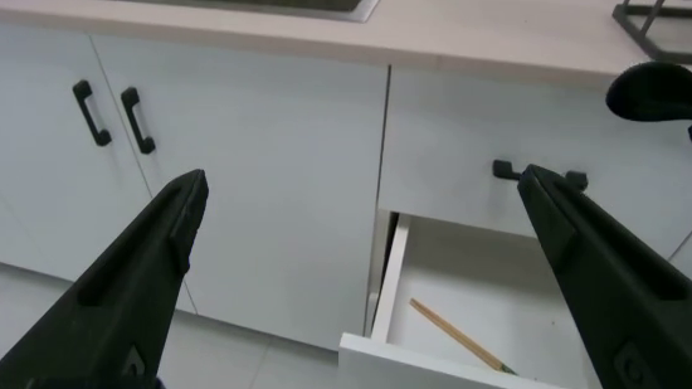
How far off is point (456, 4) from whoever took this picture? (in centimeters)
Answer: About 54.4 centimeters from the camera.
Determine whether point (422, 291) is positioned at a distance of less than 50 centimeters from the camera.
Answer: No
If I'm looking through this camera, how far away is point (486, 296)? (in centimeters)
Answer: Somewhere near 67.6 centimeters.
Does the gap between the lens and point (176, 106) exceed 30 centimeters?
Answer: Yes
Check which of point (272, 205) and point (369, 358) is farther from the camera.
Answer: My answer is point (272, 205).
